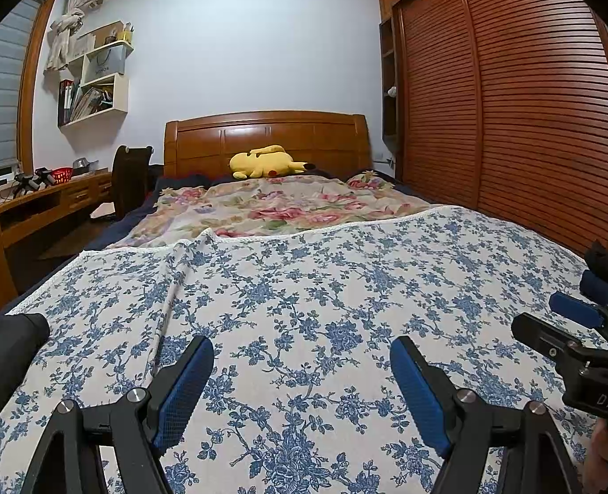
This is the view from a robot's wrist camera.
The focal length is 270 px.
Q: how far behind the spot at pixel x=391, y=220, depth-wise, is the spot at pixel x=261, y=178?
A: 0.76 metres
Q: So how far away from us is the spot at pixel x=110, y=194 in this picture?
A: 1.47 metres
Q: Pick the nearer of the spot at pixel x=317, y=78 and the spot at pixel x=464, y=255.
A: the spot at pixel x=464, y=255
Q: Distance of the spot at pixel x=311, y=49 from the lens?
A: 1.62 metres
